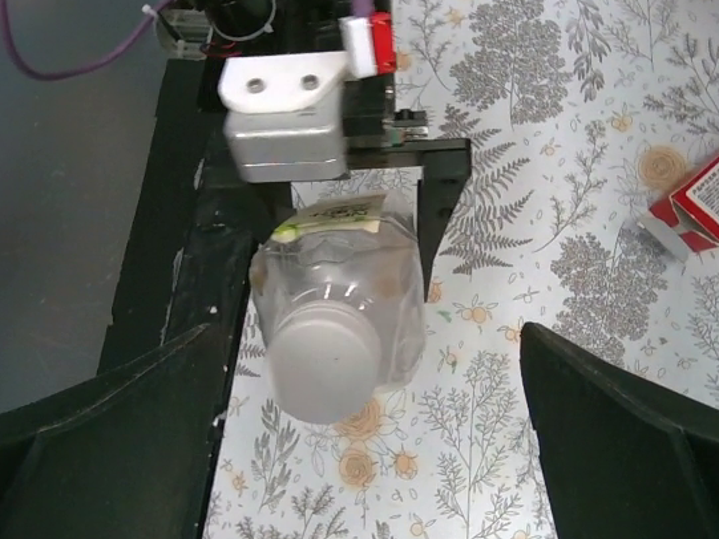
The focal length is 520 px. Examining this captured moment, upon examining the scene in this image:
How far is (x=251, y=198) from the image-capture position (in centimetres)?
26.1

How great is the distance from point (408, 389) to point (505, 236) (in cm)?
15.0

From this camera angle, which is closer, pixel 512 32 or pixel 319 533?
pixel 319 533

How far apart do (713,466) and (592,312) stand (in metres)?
0.378

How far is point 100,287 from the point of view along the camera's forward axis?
48.2 centimetres

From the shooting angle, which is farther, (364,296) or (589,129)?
(589,129)

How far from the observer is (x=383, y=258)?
0.224 m

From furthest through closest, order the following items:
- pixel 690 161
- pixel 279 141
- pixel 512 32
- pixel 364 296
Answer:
pixel 512 32 > pixel 690 161 > pixel 364 296 > pixel 279 141

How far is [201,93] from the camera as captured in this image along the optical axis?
0.509 metres

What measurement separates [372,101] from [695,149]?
0.372 metres

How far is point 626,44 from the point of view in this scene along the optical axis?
45.7 cm

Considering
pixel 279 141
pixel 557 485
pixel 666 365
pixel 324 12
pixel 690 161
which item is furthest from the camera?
pixel 690 161

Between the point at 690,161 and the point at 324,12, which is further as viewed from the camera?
the point at 690,161

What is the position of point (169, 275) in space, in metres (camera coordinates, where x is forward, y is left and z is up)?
(0.473, 0.170, -0.005)

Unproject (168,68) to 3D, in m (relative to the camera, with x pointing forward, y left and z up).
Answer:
(0.524, 0.191, 0.201)

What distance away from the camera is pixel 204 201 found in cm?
48.6

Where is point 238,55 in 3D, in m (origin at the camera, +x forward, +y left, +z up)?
(0.506, 0.117, 0.207)

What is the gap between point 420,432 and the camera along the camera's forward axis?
0.411 meters

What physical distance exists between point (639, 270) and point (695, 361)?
0.081 metres

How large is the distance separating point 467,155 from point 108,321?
376 mm

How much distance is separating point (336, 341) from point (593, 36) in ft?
1.421

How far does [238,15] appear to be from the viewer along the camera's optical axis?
478 millimetres

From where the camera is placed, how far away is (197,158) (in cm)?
49.7
